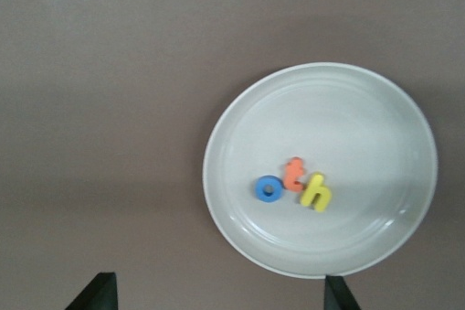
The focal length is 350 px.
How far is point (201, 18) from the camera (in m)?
0.294
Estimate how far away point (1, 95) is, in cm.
32.4
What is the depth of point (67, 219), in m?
0.358
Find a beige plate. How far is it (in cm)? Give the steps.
Pixel: (364, 116)
Endpoints: (202, 185), (436, 155)
Size in pixels = √((436 - 202)² + (185 - 155)²) = 236 px
Physical size ≈ 19.8 cm
Distance = focal length · physical size / size in pixels = 350 · 19.8 / 236 = 29.4 cm
